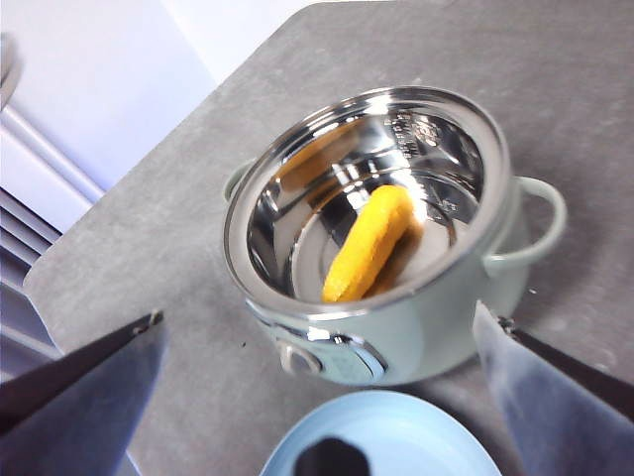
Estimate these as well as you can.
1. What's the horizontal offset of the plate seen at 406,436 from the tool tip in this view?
Right 64 mm
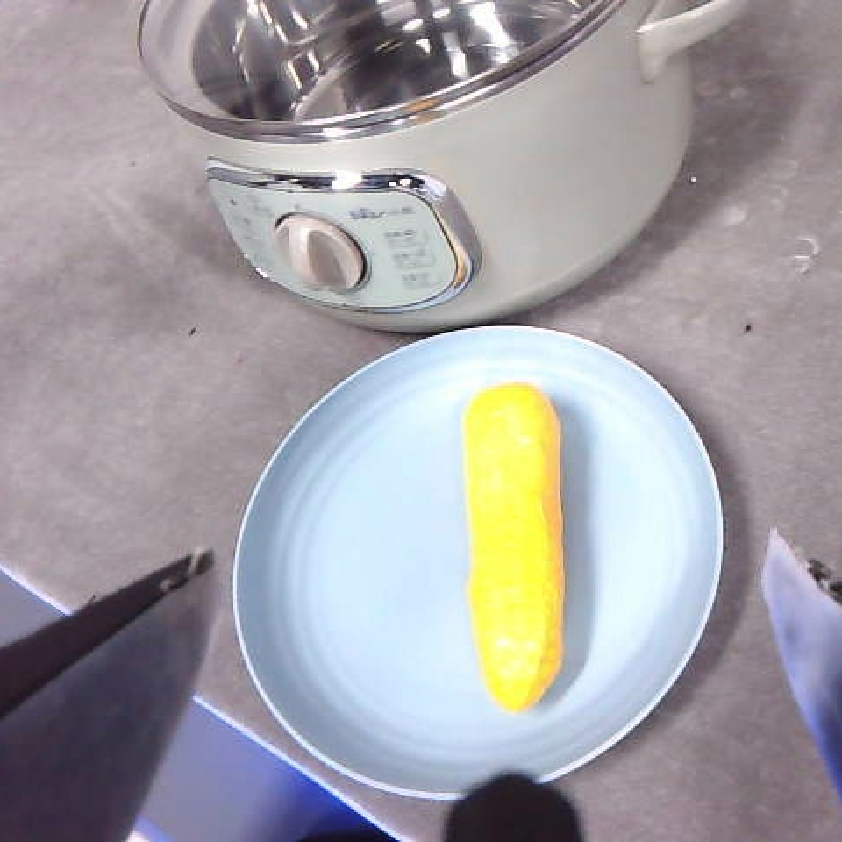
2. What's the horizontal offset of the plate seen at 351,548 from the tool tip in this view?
Left 65 mm
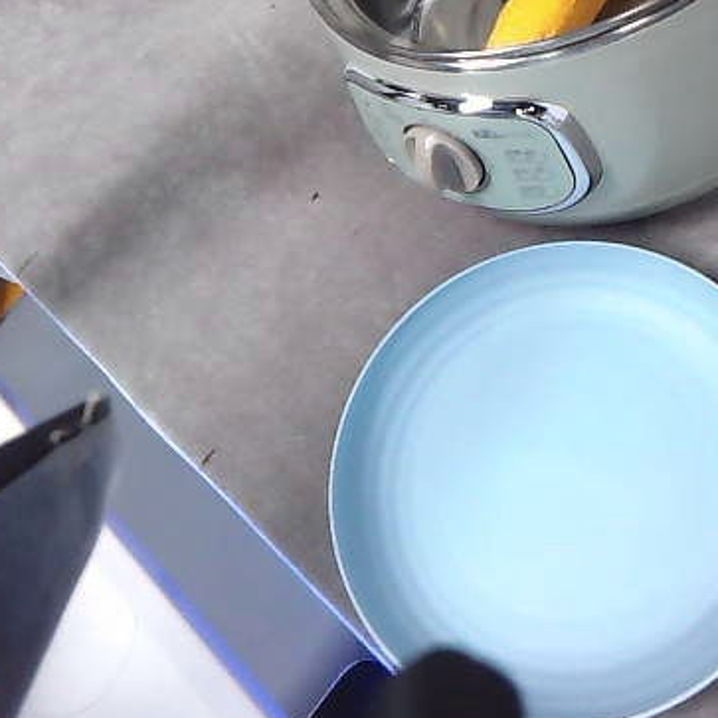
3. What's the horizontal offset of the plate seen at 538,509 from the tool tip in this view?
Right 45 mm
